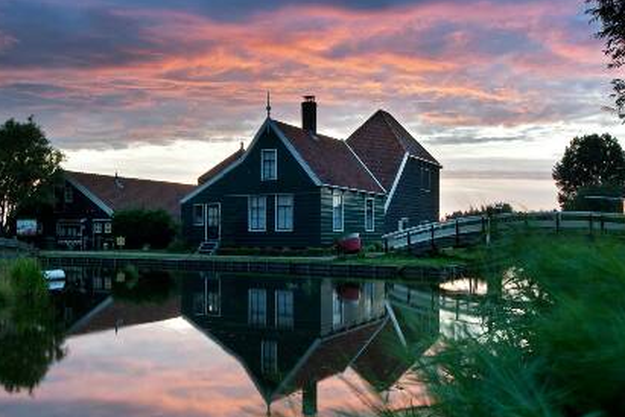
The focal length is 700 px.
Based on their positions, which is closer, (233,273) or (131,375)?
(131,375)

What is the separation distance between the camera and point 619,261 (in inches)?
136

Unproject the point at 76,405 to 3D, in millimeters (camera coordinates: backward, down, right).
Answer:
(-6517, 1888, -2259)

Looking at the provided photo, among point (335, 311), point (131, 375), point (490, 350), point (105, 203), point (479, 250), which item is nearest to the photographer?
point (490, 350)

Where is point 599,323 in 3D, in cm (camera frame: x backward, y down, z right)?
(-269, 44, 108)

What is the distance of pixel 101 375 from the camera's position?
26.2 feet

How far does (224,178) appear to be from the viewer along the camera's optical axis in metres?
34.6

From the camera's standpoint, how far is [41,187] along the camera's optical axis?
48496mm

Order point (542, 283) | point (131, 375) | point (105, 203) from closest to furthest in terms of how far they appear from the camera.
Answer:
point (542, 283), point (131, 375), point (105, 203)

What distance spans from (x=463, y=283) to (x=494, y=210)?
1426 cm

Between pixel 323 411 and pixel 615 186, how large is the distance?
62.0 m

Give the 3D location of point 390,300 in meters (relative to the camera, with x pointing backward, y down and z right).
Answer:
(-14.85, 1.95, 1.63)

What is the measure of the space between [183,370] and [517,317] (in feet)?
17.3

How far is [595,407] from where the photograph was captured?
2.55m

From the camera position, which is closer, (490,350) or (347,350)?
(490,350)

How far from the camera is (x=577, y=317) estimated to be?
279 centimetres

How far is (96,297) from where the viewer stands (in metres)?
17.1

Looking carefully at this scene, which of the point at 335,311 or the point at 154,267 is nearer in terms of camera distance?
the point at 335,311

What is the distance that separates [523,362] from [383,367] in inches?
187

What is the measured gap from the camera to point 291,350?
30.7ft

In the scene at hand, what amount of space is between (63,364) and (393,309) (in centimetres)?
680

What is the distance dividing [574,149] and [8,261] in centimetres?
6956

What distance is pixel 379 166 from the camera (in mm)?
38764
